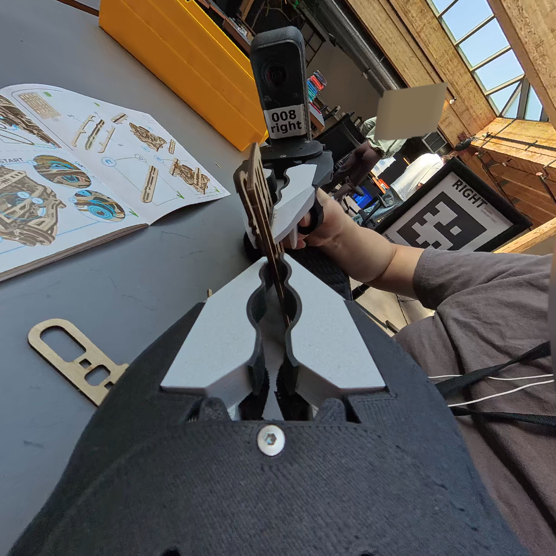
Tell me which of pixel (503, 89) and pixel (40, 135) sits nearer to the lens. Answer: pixel (40, 135)
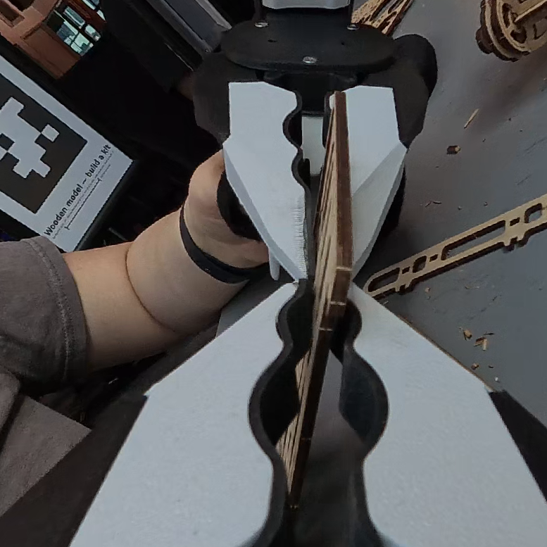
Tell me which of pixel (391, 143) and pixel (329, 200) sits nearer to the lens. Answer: pixel (329, 200)
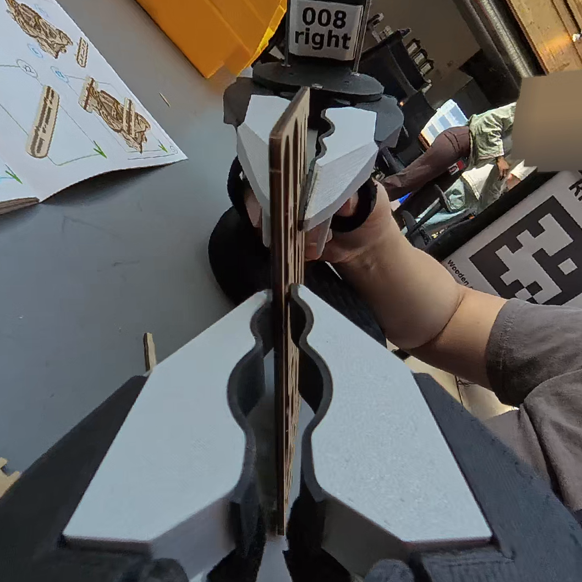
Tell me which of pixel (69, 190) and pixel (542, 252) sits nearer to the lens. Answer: pixel (69, 190)
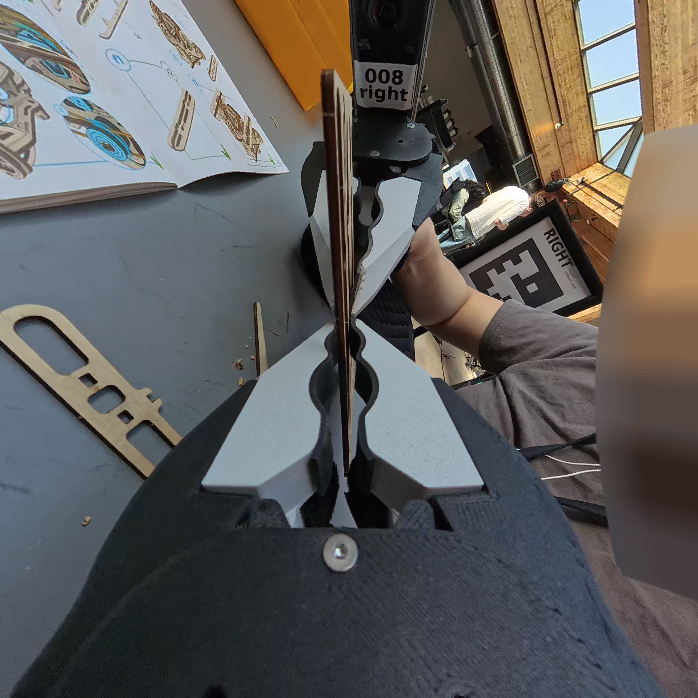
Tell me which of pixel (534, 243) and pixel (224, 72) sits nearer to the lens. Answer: pixel (224, 72)
